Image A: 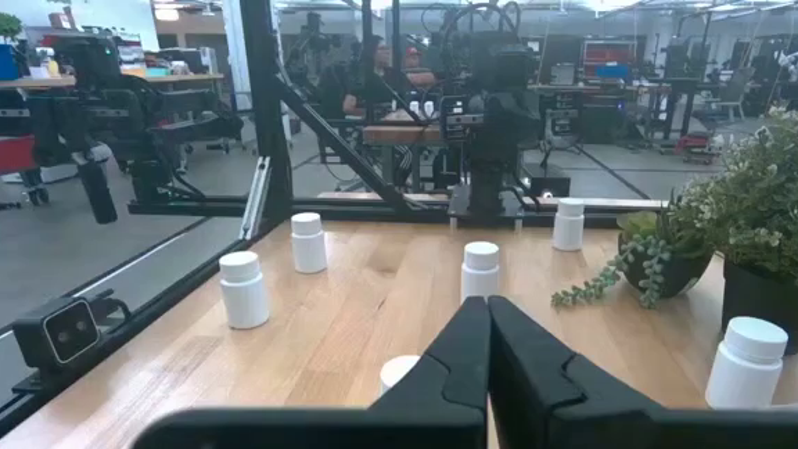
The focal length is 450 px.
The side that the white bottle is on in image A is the right.
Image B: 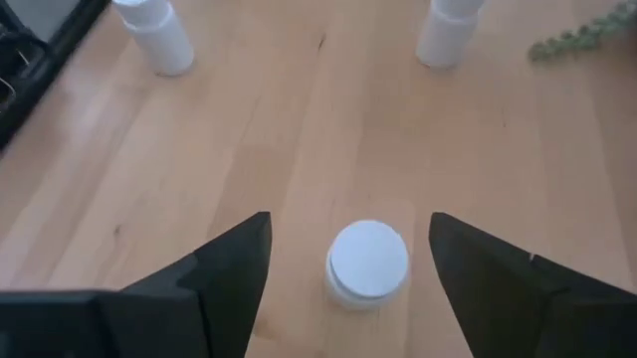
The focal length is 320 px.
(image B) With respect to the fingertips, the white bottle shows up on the left side of the frame.
